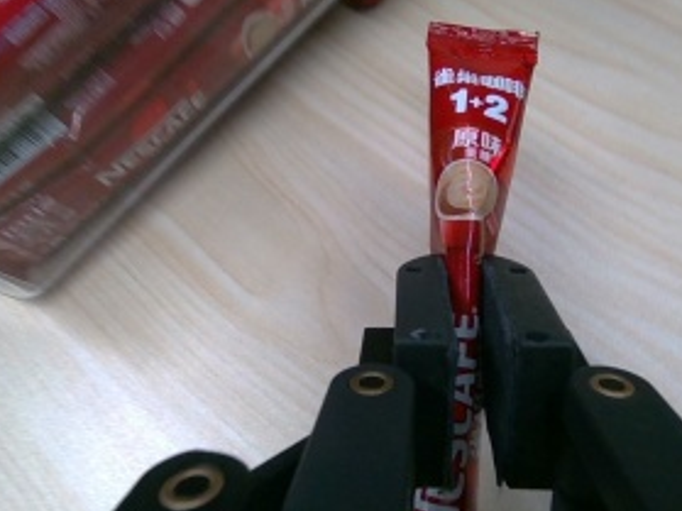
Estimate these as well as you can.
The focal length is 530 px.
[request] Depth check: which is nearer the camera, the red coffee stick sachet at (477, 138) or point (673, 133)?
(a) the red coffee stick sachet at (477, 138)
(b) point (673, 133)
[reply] (a)
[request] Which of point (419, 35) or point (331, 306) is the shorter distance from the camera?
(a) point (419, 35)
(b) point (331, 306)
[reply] (b)
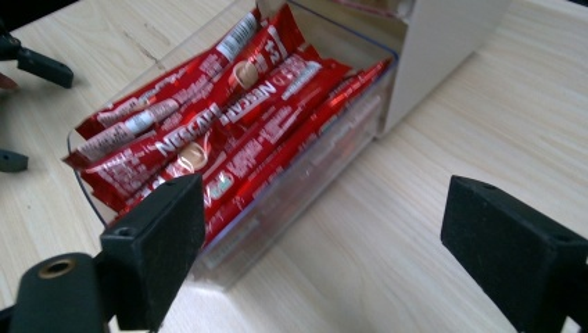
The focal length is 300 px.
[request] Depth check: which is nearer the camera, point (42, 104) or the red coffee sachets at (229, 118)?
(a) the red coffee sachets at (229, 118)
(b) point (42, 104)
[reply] (a)
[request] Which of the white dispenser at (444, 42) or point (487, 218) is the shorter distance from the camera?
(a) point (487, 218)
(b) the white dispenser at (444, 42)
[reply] (a)
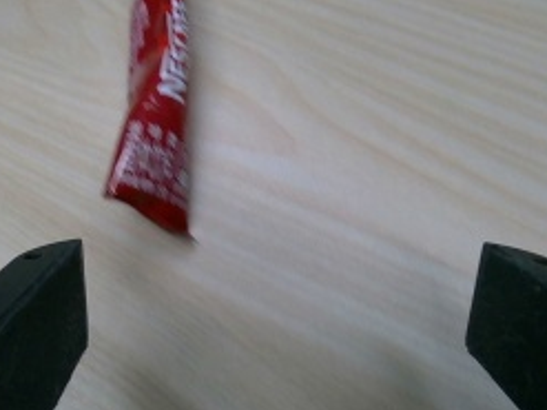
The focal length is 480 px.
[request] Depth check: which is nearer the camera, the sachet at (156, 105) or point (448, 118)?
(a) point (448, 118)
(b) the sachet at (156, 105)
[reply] (b)
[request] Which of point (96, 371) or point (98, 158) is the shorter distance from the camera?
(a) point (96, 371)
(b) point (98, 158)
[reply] (a)
